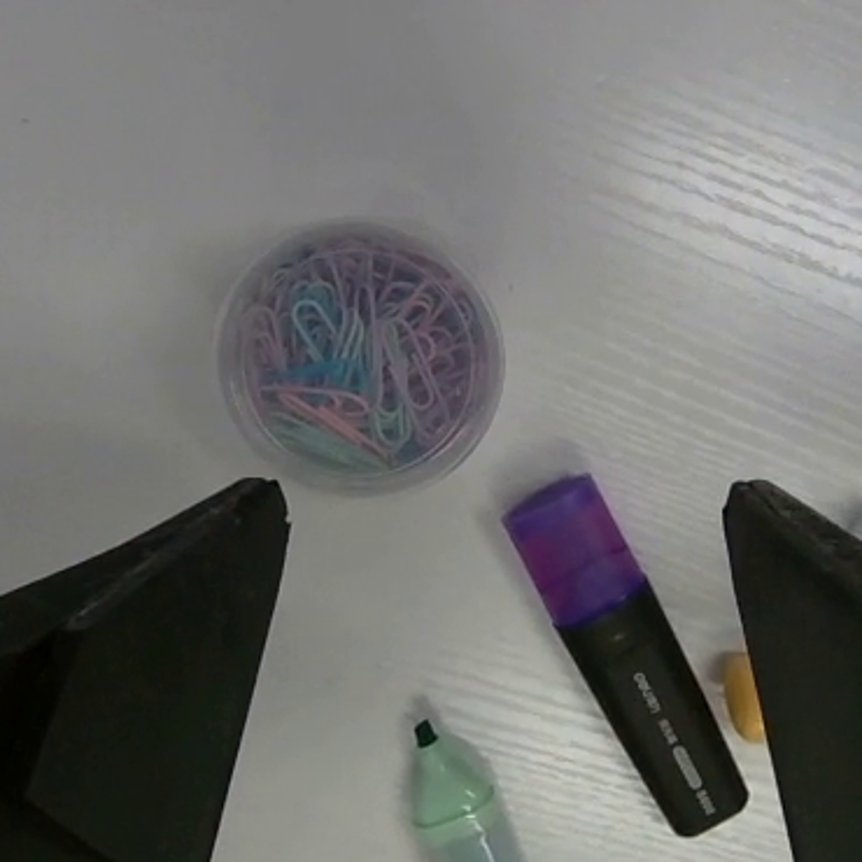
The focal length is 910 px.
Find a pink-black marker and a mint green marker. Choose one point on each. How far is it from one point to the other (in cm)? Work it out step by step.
Pink-black marker: pixel (606, 611), depth ≈ 23.0 cm
Mint green marker: pixel (462, 821), depth ≈ 24.0 cm
Difference across the image ≈ 6.9 cm
Depth difference = 24.0 - 23.0 = 1.0 cm
Distance = √(difference across the image² + depth difference²) = √(6.9² + 1.0²) = 7.0 cm
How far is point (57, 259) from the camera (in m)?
0.223
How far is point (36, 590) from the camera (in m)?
0.097
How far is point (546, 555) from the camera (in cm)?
23.0
